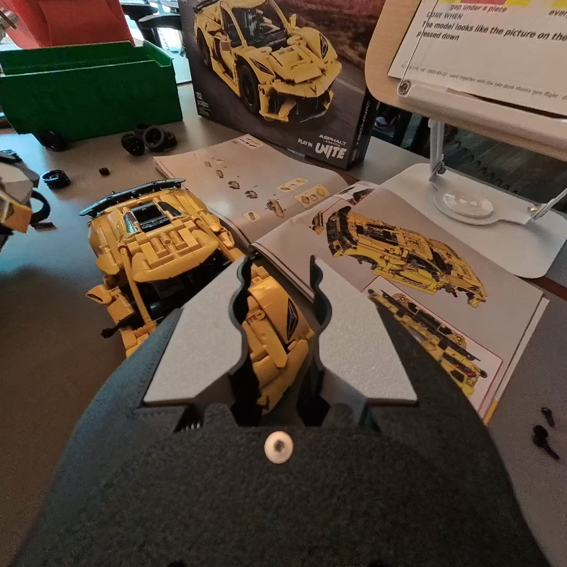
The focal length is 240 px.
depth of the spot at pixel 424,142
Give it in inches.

51.1 inches

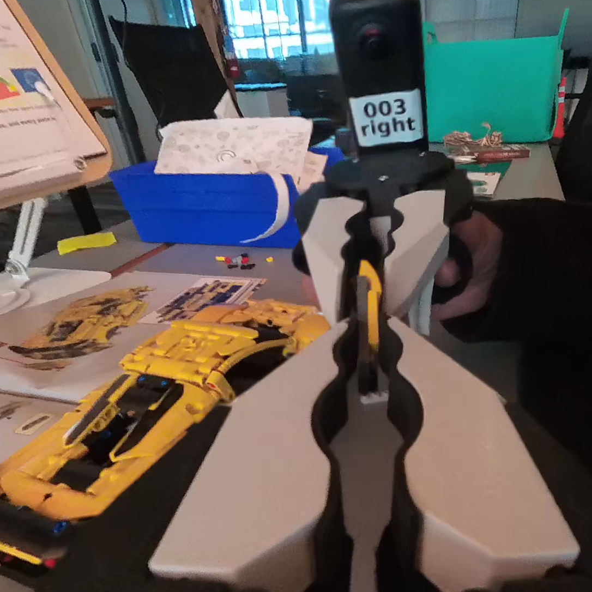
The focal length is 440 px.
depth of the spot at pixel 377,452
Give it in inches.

10.6 inches

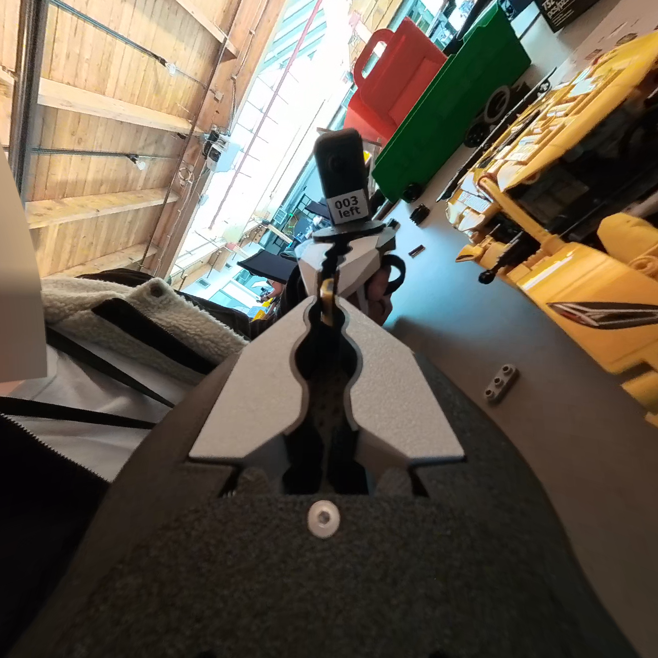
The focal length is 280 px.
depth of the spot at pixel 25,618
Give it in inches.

6.1 inches

